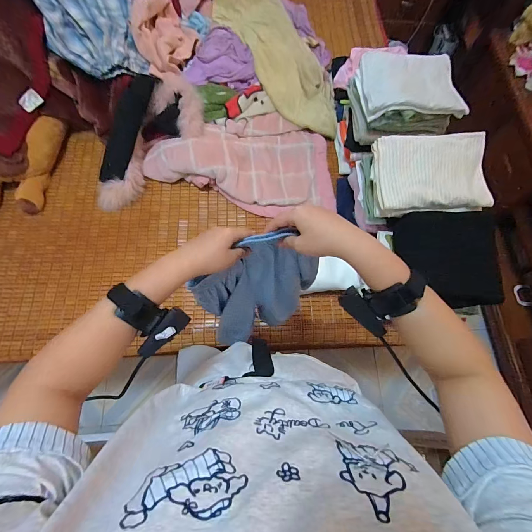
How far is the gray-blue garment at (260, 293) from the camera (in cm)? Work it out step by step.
Opposite edges: (212, 314), (317, 257)
Real size ≈ 22.8 cm
Size in pixels = √((317 - 212)² + (314 - 257)²) = 119 px
Focal length ≈ 280 px
Depth = focal length × real size / size in pixels = 280 × 22.8 / 119 = 53.6 cm
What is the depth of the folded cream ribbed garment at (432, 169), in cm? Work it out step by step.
Opposite edges: (370, 175), (484, 175)
Real size ≈ 30.7 cm
Size in pixels = 484 - 370 = 114 px
Depth = focal length × real size / size in pixels = 280 × 30.7 / 114 = 75.4 cm
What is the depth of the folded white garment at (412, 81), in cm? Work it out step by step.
Opposite edges: (355, 85), (452, 81)
Real size ≈ 28.5 cm
Size in pixels = √((452 - 355)² + (85 - 81)²) = 97 px
Depth = focal length × real size / size in pixels = 280 × 28.5 / 97 = 82.3 cm
